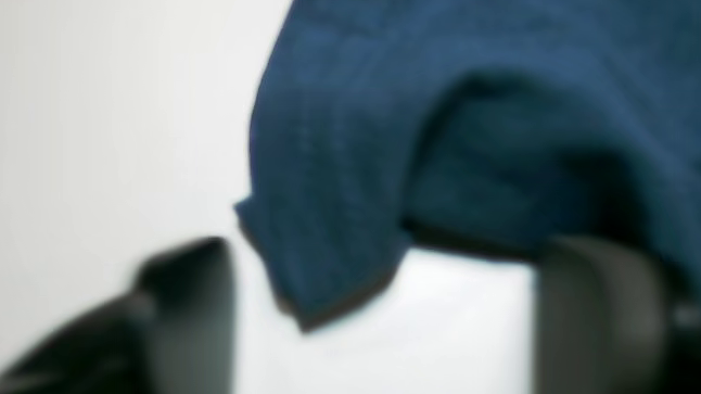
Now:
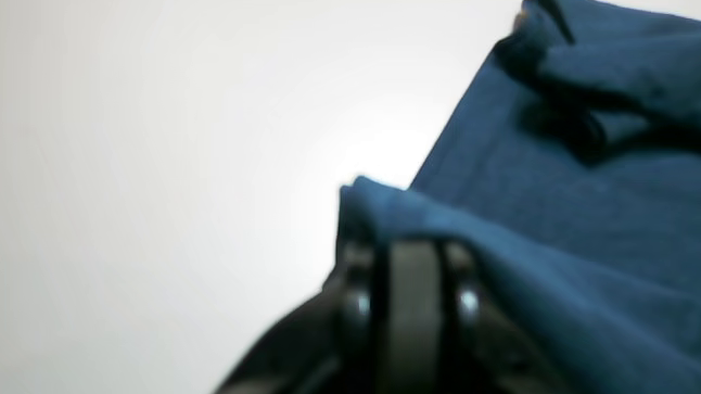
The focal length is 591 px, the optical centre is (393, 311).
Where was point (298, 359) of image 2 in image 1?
on the gripper
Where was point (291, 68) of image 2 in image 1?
[38, 113]
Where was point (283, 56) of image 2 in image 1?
[24, 90]
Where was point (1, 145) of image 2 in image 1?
out of view
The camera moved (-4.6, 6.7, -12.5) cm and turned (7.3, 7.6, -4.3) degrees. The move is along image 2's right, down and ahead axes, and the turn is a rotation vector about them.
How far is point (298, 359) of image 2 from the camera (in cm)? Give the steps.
Match in image 1: it moves with the camera, so can't triangulate
Depth ~ 8.6 cm
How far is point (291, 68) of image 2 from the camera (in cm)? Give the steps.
Match in image 1: (38, 113)
Lens distortion: small
Corrected for the turn = (38, 113) rotated by (-7.3, -7.6, 4.3) degrees = (-47, 150)
Parallax in x = -47 - 291 = -338 px
Pixels from centre = -47 - 393 = -440 px
Depth = (focal length * move right - pixels from centre * move ahead) / parallax = (591 * (-4.6) - (-440) * (-12.5)) / (-338) = (-2718.6 - 5500) / (-338) = -8218.6 / (-338) = 24.3 cm
